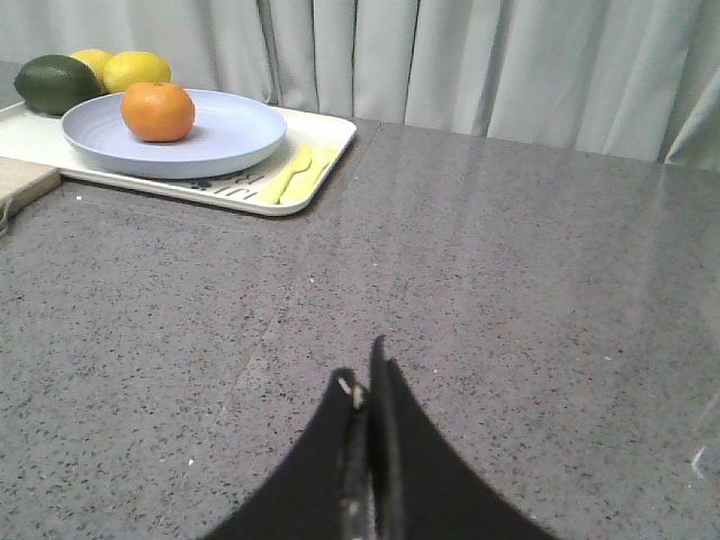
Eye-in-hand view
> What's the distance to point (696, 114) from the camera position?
26.9 inches
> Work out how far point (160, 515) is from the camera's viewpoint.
10.0 inches
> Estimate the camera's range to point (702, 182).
26.4 inches
